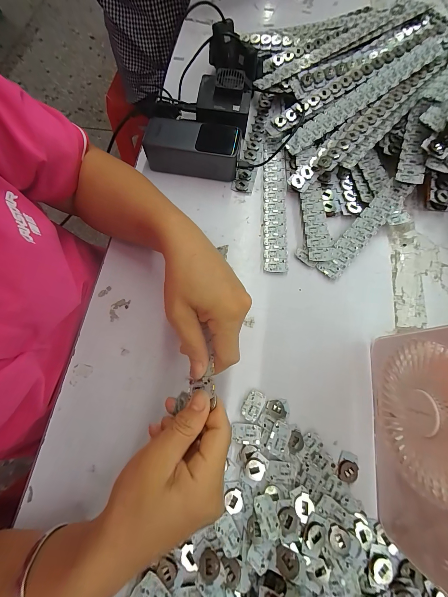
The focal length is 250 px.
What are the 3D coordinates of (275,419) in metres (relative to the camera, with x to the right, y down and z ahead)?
(0.053, 0.123, 0.275)

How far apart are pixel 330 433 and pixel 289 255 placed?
204mm

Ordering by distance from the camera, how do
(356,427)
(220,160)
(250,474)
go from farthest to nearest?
(220,160), (356,427), (250,474)

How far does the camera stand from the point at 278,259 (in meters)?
0.32

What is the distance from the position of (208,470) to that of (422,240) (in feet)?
1.22

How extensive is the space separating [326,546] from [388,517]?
0.07m

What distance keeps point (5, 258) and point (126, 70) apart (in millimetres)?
725

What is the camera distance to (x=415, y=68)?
33.5cm

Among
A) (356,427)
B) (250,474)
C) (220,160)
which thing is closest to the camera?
(250,474)

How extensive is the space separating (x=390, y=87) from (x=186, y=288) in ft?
1.37

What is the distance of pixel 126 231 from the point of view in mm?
279

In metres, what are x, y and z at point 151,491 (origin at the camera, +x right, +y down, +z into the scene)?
(-0.050, 0.130, 0.180)

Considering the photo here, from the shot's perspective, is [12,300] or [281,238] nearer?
[12,300]

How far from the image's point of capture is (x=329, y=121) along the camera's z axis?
0.34 meters

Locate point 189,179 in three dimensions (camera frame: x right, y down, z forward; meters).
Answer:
(-0.052, -0.180, 0.356)

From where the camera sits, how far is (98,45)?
158.4 cm

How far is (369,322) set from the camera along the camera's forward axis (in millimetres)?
310

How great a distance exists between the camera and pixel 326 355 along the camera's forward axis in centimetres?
30.5

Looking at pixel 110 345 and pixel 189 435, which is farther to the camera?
pixel 110 345

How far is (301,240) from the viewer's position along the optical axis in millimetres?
330

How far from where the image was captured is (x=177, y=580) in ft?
0.79

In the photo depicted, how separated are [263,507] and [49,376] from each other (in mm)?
245

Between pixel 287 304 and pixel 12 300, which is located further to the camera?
pixel 287 304
